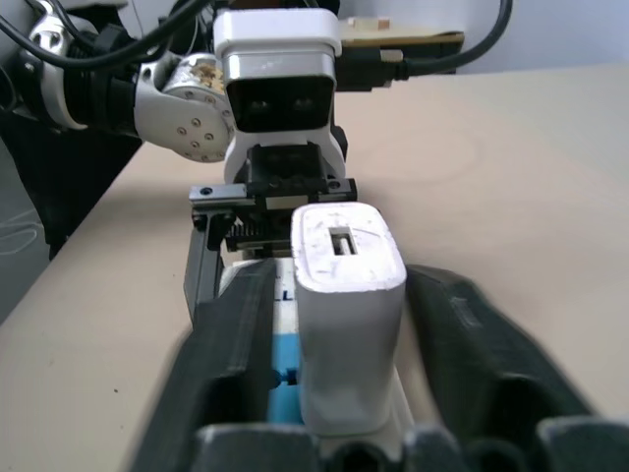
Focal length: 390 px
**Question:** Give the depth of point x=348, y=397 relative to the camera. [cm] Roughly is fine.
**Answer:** 9 centimetres

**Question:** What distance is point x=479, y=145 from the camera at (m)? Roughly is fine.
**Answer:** 0.37 metres

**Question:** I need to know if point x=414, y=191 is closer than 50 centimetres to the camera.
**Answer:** yes

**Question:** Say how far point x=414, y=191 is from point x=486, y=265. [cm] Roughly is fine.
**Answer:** 10 centimetres

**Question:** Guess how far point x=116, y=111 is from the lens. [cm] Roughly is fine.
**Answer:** 24 centimetres

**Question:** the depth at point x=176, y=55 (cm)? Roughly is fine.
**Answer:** 25 centimetres

